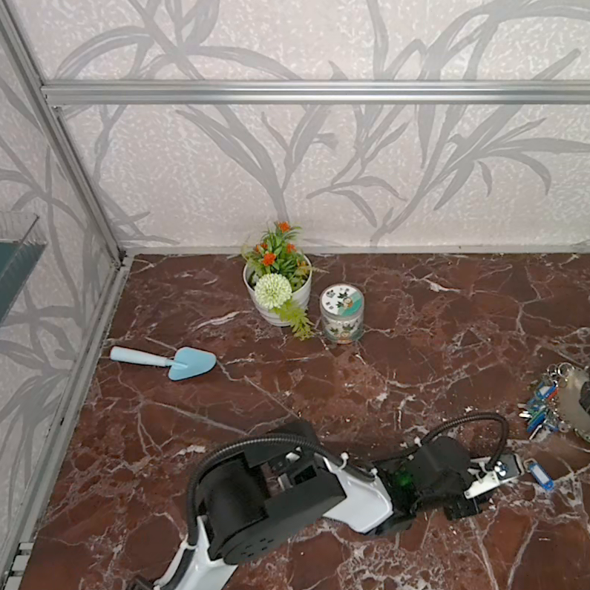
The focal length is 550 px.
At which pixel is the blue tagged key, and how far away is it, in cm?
(535, 470), 91.0 cm
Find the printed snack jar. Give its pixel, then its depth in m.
(343, 306), 1.034 m
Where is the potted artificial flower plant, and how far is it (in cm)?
(279, 277), 96.7 cm
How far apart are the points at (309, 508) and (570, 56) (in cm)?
86.6
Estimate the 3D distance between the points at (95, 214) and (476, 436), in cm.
89.1
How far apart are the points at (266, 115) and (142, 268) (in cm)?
45.5
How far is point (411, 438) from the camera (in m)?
0.953
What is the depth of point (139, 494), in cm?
88.8
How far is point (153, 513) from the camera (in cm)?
86.8
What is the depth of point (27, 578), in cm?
81.1
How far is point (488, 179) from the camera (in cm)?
115.6
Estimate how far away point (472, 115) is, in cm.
104.0
